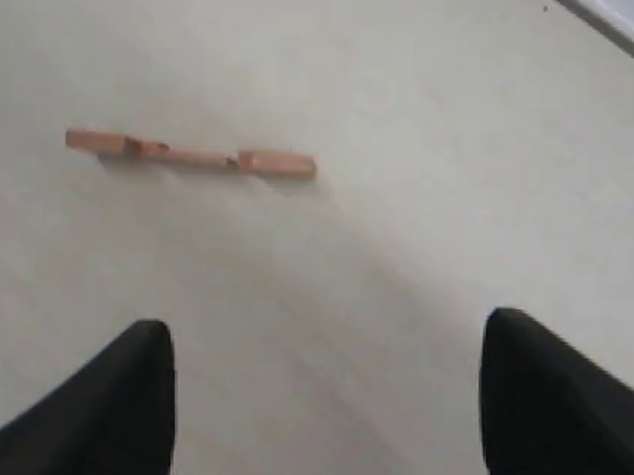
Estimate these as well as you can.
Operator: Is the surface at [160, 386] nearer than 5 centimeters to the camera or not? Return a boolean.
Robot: False
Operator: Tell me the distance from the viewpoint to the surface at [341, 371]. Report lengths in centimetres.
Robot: 24.8
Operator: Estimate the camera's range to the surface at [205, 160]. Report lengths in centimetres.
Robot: 24.4
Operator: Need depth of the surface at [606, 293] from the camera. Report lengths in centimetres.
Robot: 24.1
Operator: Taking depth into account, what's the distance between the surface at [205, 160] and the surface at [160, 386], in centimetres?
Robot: 14.3
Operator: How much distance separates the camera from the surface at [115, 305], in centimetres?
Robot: 25.1
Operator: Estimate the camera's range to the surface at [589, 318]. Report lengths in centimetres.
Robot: 24.2
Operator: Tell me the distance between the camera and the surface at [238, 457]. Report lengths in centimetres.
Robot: 25.1
